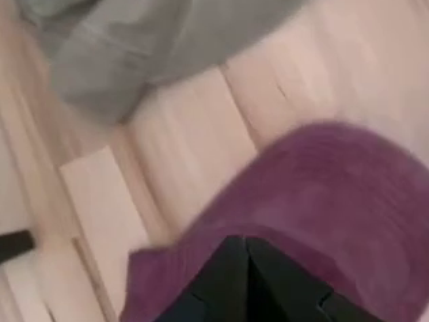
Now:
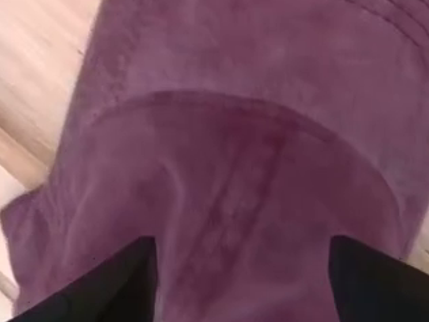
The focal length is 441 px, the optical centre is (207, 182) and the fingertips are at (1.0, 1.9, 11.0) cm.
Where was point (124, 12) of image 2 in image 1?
[265, 180]
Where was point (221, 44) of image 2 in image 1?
[316, 219]
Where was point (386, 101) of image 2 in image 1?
[389, 284]
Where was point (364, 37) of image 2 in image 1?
[386, 246]
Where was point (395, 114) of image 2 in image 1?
[391, 293]
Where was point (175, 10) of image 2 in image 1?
[297, 193]
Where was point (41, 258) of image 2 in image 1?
[151, 291]
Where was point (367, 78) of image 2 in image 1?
[383, 267]
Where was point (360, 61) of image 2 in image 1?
[380, 256]
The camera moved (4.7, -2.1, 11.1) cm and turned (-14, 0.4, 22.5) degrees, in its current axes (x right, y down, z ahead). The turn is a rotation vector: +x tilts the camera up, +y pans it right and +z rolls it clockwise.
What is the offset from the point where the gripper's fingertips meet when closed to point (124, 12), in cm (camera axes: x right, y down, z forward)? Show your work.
Match in image 1: (265, 180)
Lens distortion: small
Without the rotation = (265, 180) rotated by (14, -0.4, -22.5) degrees = (237, 50)
Disparity in x = 237 − 124 = 113 px
Pixels from centre = 237 − 207 = 30 px
Depth = (focal length × move right − pixels from centre × move ahead) ÷ disparity = (441 × 4.7 − 30 × 11.1) ÷ 113 = (2072.7 − 333) ÷ 113 = 1739.7 ÷ 113 = 15.4 cm
Right of the camera = (x − centre x) × depth ÷ focal length = (124 − 207) × 15.4 ÷ 441 = -2.9 cm
Down from the camera = (y − centre y) × depth ÷ focal length = (12 − 182) × 15.4 ÷ 441 = -5.9 cm
Offset = (right, down, depth) − fingertips = (-2.9, -5.9, 15.4) − (1.0, 1.9, 11.0) = (-3.9, -7.8, 4.4) cm
Between the fingers? no
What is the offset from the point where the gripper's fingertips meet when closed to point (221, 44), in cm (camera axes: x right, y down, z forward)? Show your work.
Match in image 1: (316, 219)
Lens distortion: small
Without the rotation = (316, 219) rotated by (14, -0.4, -22.5) degrees = (300, 68)
Disparity in x = 300 − 221 = 79 px
Pixels from centre = 300 − 207 = 93 px
Depth = (focal length × move right − pixels from centre × move ahead) ÷ disparity = (441 × 4.7 − 93 × 11.1) ÷ 79 = (2072.7 − 1032.3) ÷ 79 = 1040.4 ÷ 79 = 13.2 cm
Right of the camera = (x − centre x) × depth ÷ focal length = (221 − 207) × 13.2 ÷ 441 = 0.4 cm
Down from the camera = (y − centre y) × depth ÷ focal length = (44 − 182) × 13.2 ÷ 441 = -4.1 cm
Offset = (right, down, depth) − fingertips = (0.4, -4.1, 13.2) − (1.0, 1.9, 11.0) = (-0.6, -6.0, 2.2) cm
Between the fingers? no
